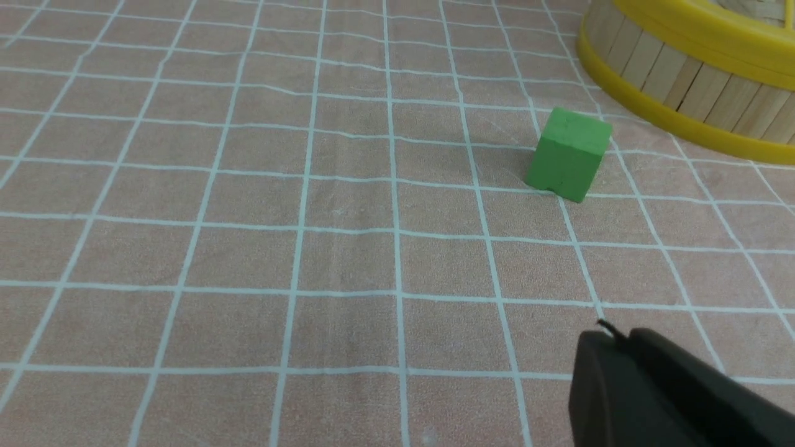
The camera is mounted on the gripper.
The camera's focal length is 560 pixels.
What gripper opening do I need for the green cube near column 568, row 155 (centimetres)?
3.5 centimetres

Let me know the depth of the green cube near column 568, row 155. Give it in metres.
0.306 metres

